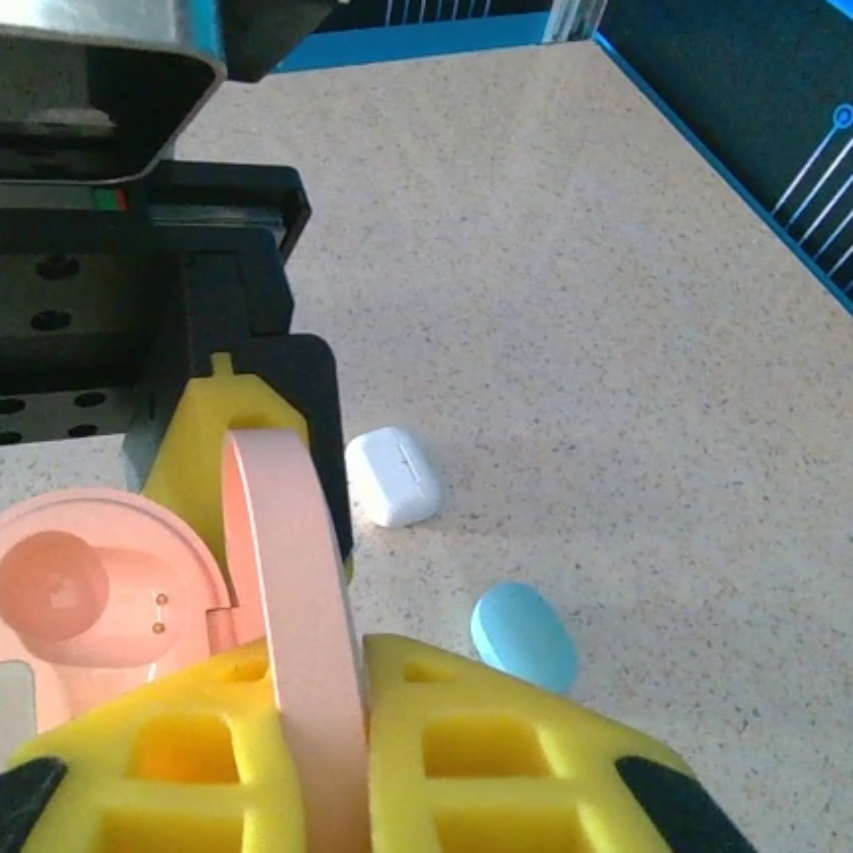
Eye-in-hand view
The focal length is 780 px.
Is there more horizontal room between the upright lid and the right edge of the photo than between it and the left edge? Yes
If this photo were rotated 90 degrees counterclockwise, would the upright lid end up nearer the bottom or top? Bottom
